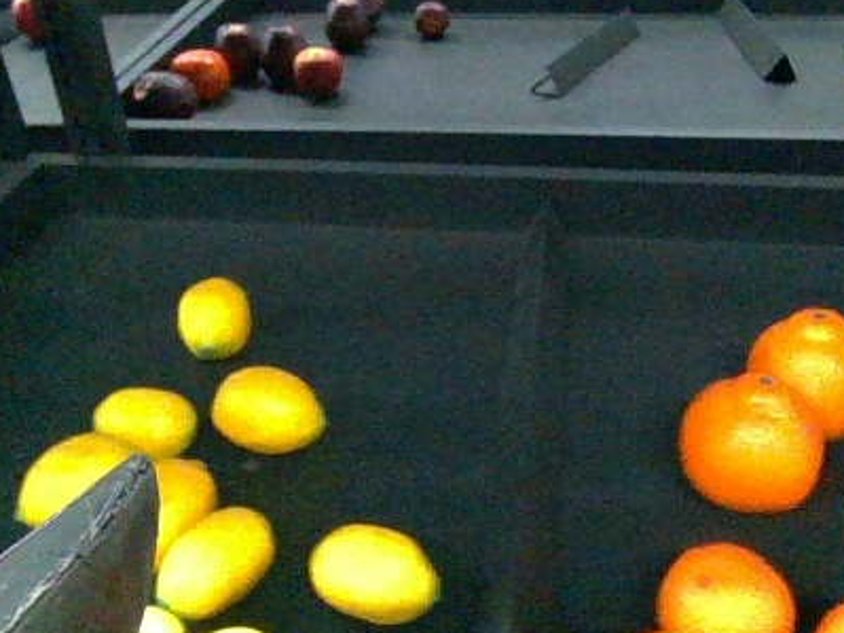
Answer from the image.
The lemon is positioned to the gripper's left.
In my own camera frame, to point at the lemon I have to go down.
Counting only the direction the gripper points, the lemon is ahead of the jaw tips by 28.3 centimeters.
